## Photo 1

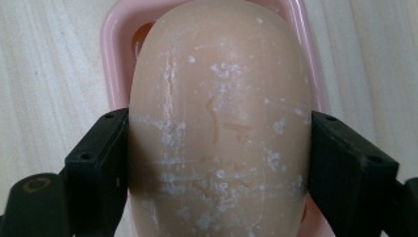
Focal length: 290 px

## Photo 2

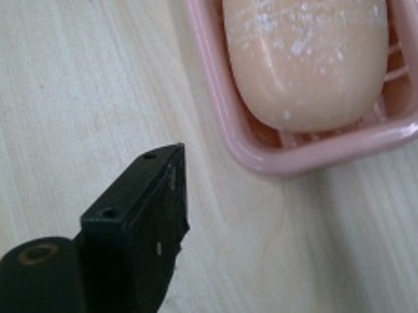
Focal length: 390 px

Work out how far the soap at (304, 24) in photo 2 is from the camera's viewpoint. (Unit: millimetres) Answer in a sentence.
The camera is 126 millimeters from the soap at (304, 24) in photo 2.
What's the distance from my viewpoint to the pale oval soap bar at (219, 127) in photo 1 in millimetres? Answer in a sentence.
It's 69 millimeters away.
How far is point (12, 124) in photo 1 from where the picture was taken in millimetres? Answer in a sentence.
It's 146 millimeters away.
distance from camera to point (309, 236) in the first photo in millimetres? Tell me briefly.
About 122 millimeters from the camera.
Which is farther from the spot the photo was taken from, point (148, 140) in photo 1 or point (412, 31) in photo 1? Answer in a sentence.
I'd go with point (412, 31) in photo 1.
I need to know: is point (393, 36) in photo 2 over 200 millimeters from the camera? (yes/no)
No
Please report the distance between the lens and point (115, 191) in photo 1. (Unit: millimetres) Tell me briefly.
72 millimeters from the camera.
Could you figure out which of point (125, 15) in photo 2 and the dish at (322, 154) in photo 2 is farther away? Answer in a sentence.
My answer is point (125, 15) in photo 2.
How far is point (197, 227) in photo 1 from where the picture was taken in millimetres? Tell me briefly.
Approximately 71 millimeters.
